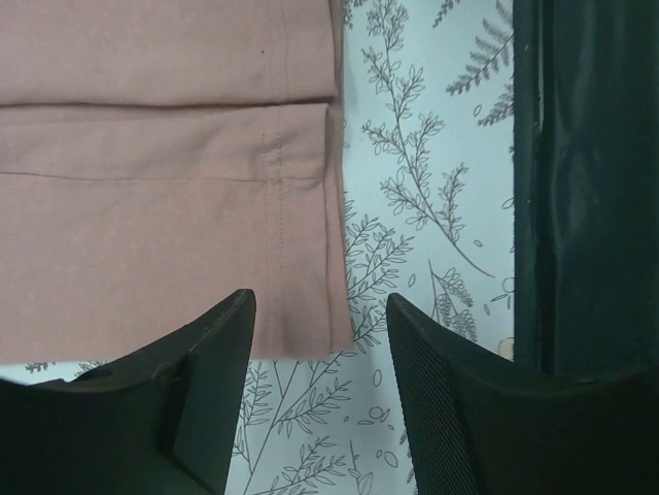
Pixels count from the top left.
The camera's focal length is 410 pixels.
Query: Is the camera more than 20 centimeters away from the spot at column 188, row 341? (Y/N)
Result: N.
Query: Depth reading at the spot at column 514, row 336?
Result: 18.3 centimeters.
Query: Please tell me the depth of the spot at column 133, row 245 as seen from the camera.
Result: 18.3 centimeters.
